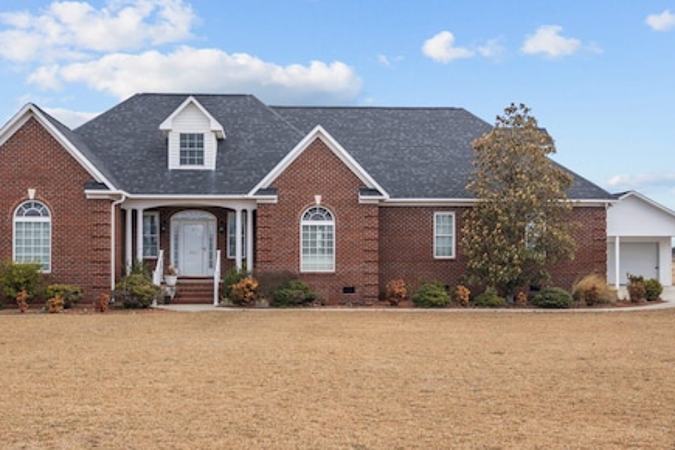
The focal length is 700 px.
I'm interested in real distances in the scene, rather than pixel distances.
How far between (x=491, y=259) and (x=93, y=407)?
18.0 meters

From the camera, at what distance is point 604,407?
29.9 feet

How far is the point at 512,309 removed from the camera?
2377 cm

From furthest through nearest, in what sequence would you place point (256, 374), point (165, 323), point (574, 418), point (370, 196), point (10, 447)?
point (370, 196) > point (165, 323) > point (256, 374) > point (574, 418) > point (10, 447)

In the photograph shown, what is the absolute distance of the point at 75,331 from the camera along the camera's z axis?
1654cm

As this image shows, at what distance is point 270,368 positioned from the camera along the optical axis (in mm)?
11537

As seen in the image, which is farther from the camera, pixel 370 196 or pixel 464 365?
pixel 370 196

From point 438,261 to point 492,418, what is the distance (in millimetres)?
18141

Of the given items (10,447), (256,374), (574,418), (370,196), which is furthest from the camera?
(370,196)

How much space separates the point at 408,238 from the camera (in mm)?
26389

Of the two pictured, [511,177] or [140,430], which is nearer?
[140,430]

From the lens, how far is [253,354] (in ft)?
42.6

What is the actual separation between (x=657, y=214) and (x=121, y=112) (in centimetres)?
2364

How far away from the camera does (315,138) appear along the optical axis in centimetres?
2421

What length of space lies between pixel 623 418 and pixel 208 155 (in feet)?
65.8

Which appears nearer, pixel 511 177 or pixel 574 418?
pixel 574 418

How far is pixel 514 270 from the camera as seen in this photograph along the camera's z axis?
24044mm

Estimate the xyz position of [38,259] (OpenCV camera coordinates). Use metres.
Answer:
(-9.80, 1.14, 22.50)

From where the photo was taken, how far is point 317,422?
805cm

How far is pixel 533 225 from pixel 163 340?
14.5m

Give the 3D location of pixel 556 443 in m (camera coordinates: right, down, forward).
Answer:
(2.29, 2.29, 7.43)

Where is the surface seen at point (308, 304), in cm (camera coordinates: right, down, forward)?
(-100, 269, 2359)

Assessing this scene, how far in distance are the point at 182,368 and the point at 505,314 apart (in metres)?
13.4
